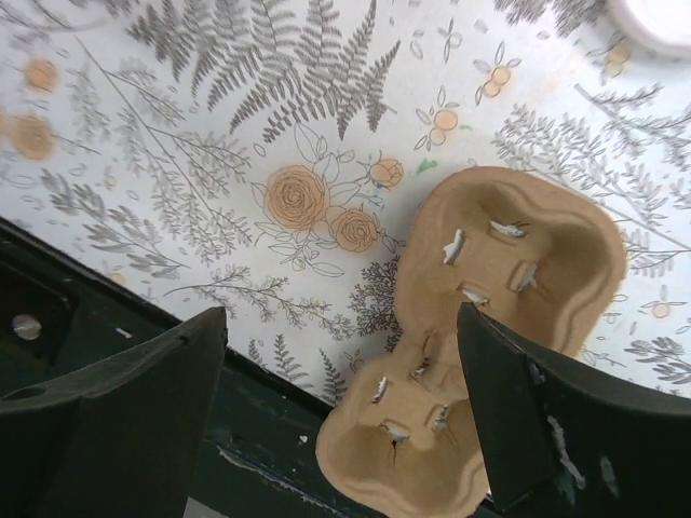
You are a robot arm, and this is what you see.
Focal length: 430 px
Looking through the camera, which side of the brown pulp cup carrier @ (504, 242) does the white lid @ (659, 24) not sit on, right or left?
Left.
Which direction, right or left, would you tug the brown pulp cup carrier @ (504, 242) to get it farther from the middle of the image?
Right.
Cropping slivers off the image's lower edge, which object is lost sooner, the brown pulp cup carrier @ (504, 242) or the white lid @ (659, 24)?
The brown pulp cup carrier.
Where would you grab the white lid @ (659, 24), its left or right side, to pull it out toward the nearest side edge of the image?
Right.
